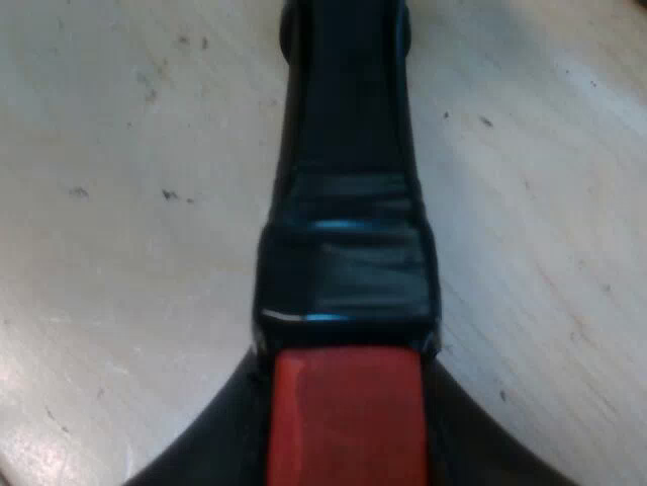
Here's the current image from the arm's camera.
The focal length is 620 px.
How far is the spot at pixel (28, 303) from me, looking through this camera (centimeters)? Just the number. 17.4
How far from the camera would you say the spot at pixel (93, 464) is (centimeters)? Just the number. 16.0
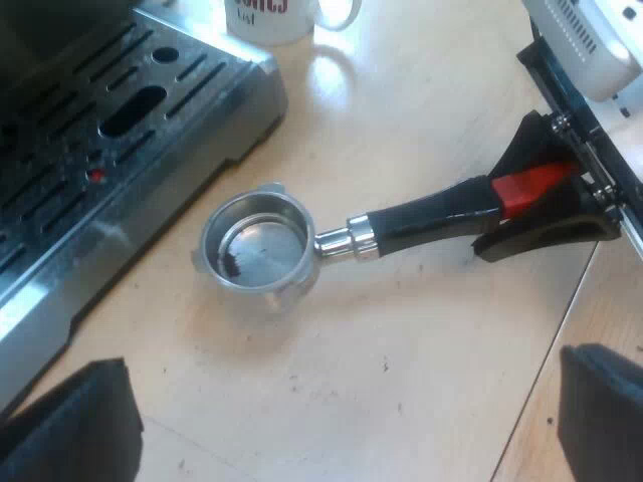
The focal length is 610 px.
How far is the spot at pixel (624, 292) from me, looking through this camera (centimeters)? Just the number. 41.7
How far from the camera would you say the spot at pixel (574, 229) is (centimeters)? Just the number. 32.8
